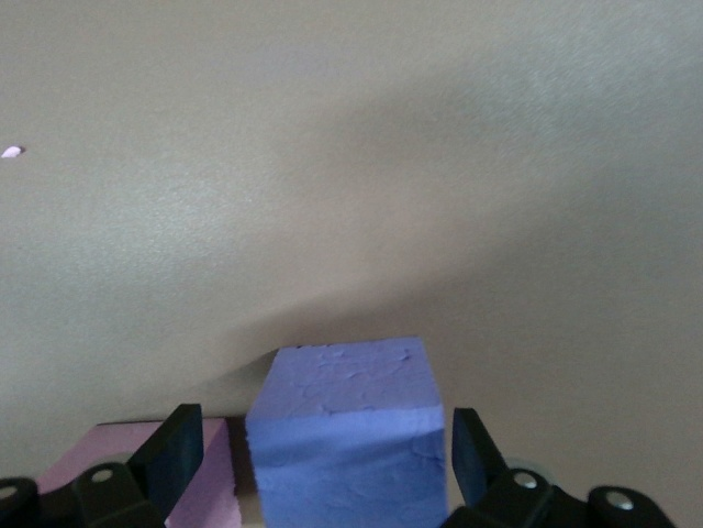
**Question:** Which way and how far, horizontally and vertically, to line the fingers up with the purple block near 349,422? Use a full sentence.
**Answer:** Move 0.3 inches to the right and 0.7 inches up to align with the purple block near 349,422.

